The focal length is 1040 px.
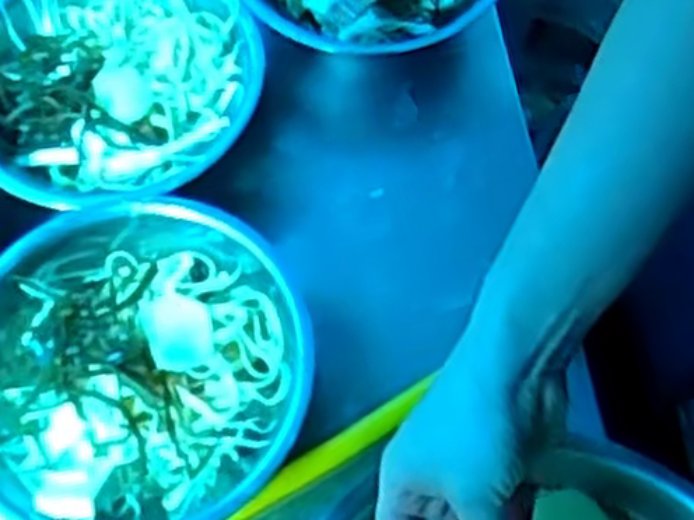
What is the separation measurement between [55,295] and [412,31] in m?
0.272

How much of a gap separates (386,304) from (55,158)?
0.718 ft

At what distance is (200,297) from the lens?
1.904ft

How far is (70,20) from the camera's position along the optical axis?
67.1 centimetres

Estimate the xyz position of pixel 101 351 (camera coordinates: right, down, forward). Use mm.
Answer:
(-129, 47, 556)

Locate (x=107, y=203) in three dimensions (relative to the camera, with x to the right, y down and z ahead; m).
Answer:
(-0.136, -0.033, 0.591)

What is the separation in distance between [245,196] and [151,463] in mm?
181

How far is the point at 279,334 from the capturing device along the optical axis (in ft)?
1.882

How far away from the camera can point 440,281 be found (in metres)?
0.634

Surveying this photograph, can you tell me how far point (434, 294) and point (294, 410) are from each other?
5.00 inches

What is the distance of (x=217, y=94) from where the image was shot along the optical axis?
25.44 inches

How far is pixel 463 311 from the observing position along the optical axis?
2.043 ft

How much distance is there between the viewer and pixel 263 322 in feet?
1.899

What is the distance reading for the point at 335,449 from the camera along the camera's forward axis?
547 mm

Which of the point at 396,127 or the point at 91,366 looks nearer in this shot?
the point at 91,366

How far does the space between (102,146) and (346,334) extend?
0.183 meters

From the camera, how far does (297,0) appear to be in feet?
2.228

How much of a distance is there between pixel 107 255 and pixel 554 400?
28.2 cm

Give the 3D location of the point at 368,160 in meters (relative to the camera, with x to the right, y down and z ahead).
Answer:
(0.014, -0.065, 0.668)
